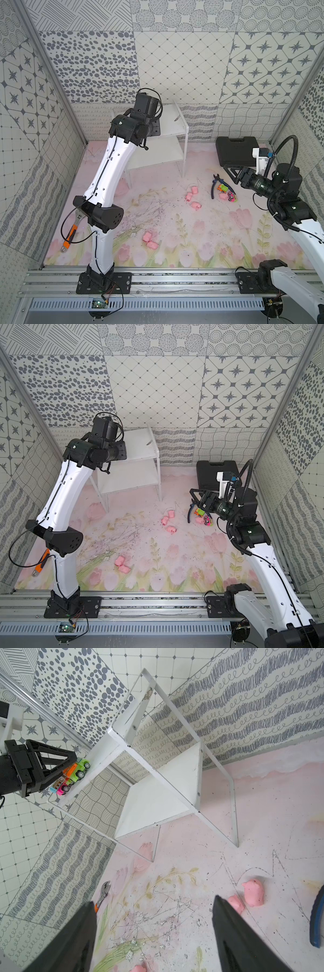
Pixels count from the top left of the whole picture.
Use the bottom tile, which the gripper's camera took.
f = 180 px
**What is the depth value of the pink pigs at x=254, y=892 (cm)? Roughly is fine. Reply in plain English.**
Along the camera's viewing axis, the pink pigs at x=254, y=892 is 34 centimetres out.

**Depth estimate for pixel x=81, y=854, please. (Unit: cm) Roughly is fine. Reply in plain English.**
The range from the camera to pixel x=81, y=854 is 79 centimetres.

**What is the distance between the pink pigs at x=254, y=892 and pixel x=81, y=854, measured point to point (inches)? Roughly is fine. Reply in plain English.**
Measured in 3D, the distance from the pink pigs at x=254, y=892 to pixel x=81, y=854 is 27 inches.

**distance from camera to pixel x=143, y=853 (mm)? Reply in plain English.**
Looking through the camera, pixel x=143, y=853 is about 672 millimetres away.

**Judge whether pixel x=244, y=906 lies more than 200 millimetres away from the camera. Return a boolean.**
True

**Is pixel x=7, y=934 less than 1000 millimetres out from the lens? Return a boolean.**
True

